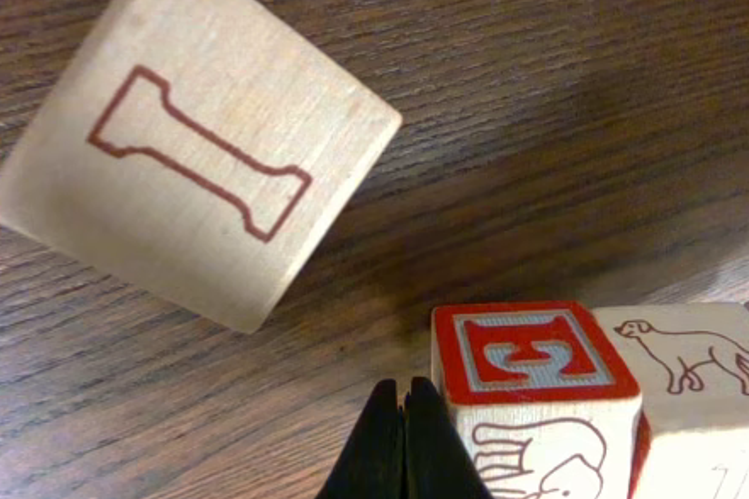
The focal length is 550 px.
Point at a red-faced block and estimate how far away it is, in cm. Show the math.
Position in the image: (532, 375)
Edges: (450, 409), (637, 409)
Apparent size = 637 - 450 = 187 px
Real size ≈ 2.8 cm
Distance from the camera = focal length × real size / apparent size = 550 × 2.8 / 187 = 8.2 cm
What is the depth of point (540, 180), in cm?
10.9
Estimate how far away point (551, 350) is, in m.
0.092
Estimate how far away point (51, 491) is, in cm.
9.1
